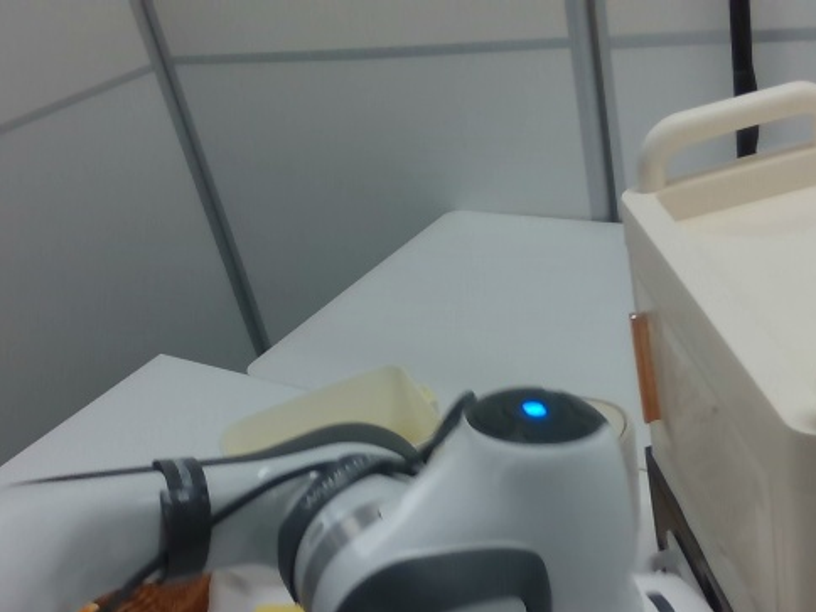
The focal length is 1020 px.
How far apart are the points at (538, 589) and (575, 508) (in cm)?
4.3
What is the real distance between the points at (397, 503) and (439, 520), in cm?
2.7
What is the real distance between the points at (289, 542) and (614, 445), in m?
0.177
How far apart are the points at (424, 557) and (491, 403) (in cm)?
8.9
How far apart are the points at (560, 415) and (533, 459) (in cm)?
3.4
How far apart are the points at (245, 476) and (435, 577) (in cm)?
13.9
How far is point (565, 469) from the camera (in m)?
0.479
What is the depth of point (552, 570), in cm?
49.7
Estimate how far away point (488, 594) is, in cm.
47.2
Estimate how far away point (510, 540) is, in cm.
48.5
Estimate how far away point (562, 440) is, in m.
0.481
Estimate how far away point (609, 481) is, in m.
0.493
